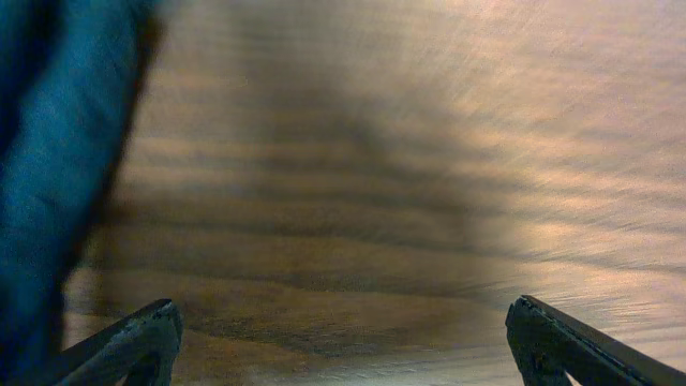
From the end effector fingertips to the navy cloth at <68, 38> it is 12.0 centimetres.
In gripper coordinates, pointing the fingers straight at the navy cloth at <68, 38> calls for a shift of 8.6 centimetres to the left and 6.8 centimetres up.
